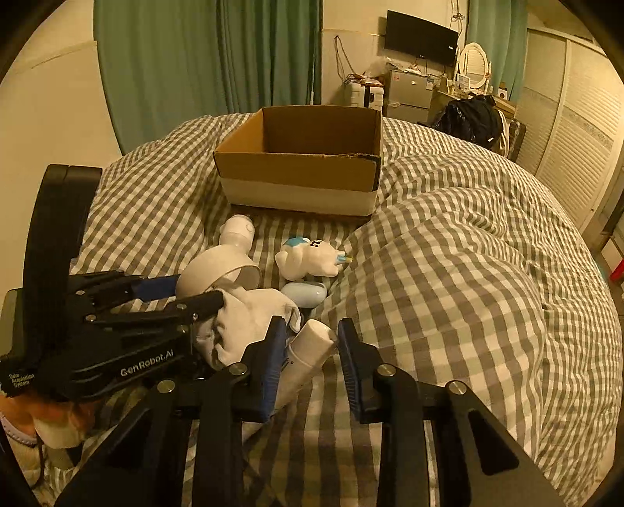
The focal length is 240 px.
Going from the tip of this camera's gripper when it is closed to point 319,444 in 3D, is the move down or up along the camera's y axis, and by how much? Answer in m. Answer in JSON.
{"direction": "down", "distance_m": 0.059}

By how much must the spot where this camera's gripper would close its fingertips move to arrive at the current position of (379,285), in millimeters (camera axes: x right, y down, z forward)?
(50, -18, 47)

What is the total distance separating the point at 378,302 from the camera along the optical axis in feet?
0.533

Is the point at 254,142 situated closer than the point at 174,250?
No

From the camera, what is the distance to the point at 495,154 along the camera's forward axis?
1.757 ft

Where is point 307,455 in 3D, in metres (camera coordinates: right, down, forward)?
(-0.002, 0.102, 0.097)

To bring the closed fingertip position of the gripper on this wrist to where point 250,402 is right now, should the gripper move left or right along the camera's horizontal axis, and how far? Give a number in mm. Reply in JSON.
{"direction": "left", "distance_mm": 19}

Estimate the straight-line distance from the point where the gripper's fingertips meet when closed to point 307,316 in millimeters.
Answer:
107

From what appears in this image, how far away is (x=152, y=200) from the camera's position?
0.932 ft

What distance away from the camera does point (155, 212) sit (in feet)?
0.922

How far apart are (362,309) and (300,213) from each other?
0.200m

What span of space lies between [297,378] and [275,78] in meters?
2.516

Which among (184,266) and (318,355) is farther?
(184,266)

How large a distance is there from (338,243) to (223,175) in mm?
183

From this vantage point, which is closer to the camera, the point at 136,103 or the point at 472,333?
the point at 472,333

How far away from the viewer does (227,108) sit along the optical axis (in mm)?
1882

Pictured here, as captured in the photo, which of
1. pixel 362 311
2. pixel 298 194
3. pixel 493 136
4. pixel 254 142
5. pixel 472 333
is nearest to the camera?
pixel 472 333

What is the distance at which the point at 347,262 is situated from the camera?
0.870 feet

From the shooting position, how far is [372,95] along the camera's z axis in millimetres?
1514

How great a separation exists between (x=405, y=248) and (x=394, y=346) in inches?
4.09

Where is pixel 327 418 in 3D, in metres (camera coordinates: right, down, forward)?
(0.009, 0.084, 0.109)

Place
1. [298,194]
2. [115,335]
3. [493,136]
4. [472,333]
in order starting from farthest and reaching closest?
[493,136] → [298,194] → [472,333] → [115,335]

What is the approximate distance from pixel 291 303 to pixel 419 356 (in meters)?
0.129

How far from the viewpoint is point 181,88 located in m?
1.052

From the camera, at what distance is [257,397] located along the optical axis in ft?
0.205

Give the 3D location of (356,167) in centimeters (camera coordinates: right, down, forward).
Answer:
(5.0, -10.7, 25.6)

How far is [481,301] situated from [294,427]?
0.138 meters
